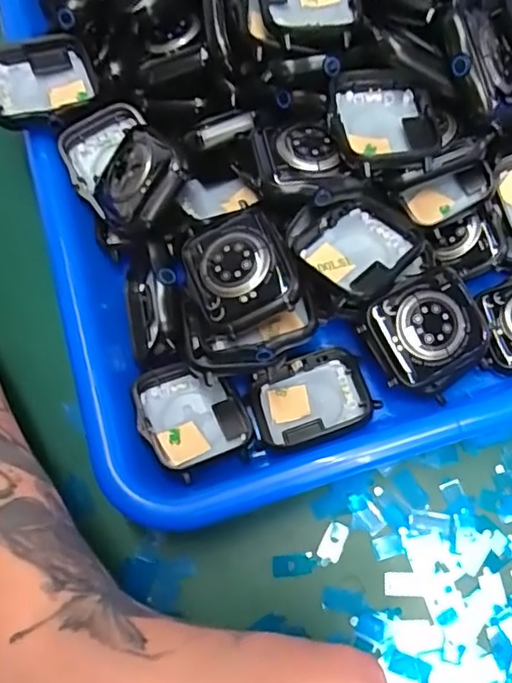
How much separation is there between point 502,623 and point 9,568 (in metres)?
0.16

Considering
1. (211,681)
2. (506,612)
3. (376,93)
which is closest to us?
(211,681)

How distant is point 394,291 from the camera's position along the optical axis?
0.704ft

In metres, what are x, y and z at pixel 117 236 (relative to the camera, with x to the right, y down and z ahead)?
(-0.055, -0.041, 0.262)

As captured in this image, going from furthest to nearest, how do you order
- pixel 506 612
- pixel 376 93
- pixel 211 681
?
pixel 376 93 > pixel 506 612 > pixel 211 681

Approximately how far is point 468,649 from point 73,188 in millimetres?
236

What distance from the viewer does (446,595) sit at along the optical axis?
204 mm

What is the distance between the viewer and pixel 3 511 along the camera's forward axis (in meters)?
0.17

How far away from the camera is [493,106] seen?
22.5 centimetres

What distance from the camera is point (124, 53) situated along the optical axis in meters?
0.28

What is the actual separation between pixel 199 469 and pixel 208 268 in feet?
0.24

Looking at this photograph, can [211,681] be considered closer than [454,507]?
Yes

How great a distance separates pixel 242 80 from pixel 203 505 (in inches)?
6.77

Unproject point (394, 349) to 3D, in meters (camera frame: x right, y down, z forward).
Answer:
(0.051, 0.004, 0.210)

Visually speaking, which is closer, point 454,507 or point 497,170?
point 454,507

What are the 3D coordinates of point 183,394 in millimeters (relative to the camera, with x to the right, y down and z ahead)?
(-27, 23, 242)

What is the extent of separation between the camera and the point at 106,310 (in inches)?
10.62

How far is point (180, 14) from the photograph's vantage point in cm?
26.6

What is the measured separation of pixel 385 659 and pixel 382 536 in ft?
0.14

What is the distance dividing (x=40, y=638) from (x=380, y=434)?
0.12 meters

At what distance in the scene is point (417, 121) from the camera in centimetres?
23.0

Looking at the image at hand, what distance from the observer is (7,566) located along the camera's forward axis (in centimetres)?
15.7
